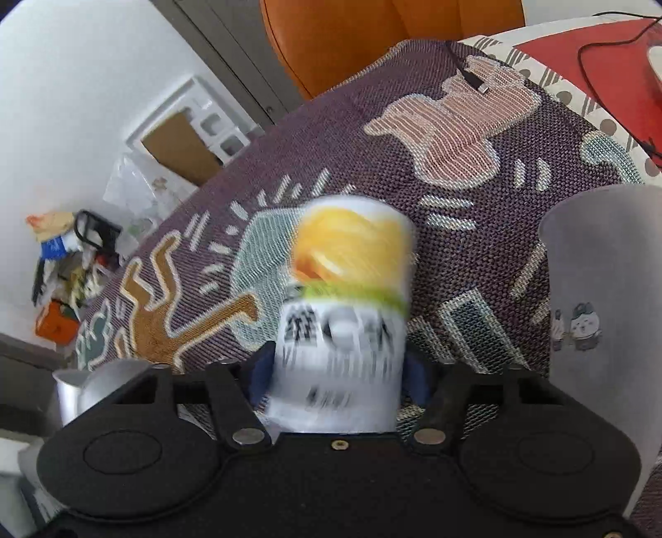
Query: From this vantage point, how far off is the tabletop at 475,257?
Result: approximately 15.9 cm
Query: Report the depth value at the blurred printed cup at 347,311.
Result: approximately 11.3 cm
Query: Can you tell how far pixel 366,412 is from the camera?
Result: approximately 10.4 cm
